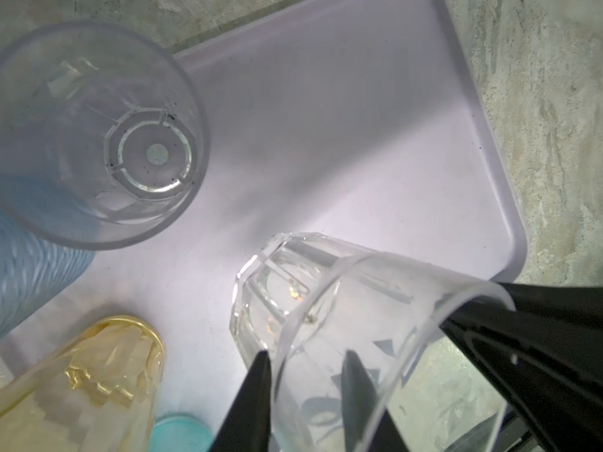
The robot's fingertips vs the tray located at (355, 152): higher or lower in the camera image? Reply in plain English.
In the camera image, the robot's fingertips appear lower than the tray located at (355, 152).
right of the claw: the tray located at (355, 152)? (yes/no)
Yes.
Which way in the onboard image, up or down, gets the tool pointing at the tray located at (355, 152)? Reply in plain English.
Looks like up.
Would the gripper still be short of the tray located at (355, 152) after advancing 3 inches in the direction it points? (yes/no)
Yes.
